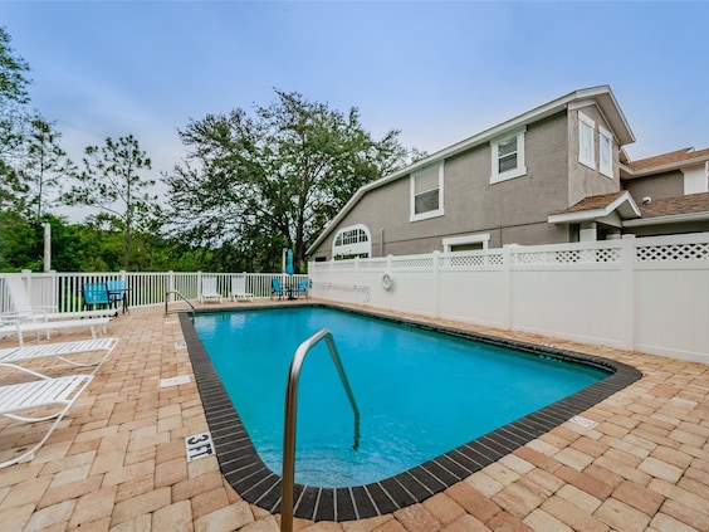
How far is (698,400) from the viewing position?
10.6 feet

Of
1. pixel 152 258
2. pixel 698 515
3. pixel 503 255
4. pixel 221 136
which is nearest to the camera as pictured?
pixel 698 515

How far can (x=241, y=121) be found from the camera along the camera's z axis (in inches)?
757

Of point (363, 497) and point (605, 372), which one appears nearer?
point (363, 497)

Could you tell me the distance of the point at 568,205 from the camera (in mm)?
7860

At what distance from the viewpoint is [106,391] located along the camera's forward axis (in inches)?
133

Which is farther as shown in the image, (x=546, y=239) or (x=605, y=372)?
(x=546, y=239)

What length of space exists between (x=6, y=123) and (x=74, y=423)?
19.4 metres

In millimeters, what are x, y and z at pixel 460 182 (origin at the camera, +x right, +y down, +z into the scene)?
(3746, -2959, 10628)

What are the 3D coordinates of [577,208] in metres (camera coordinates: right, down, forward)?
(5.62, -1.48, 7.59)

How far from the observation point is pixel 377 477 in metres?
2.59

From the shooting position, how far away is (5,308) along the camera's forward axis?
605 centimetres

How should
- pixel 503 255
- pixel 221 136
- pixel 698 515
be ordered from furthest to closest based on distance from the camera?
pixel 221 136 > pixel 503 255 > pixel 698 515

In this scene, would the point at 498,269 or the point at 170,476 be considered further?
the point at 498,269

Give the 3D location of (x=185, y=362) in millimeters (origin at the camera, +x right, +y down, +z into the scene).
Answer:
(-2518, 1428, 4460)

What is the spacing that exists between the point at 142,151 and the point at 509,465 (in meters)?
22.1

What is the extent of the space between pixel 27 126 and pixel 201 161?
7.71 m

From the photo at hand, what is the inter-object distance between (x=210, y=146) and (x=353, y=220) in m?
10.8

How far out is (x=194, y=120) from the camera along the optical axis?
60.5ft

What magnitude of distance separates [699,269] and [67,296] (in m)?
14.1

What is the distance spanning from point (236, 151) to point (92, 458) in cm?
1965

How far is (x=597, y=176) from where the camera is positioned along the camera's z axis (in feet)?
29.4

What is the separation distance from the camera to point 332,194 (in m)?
21.3
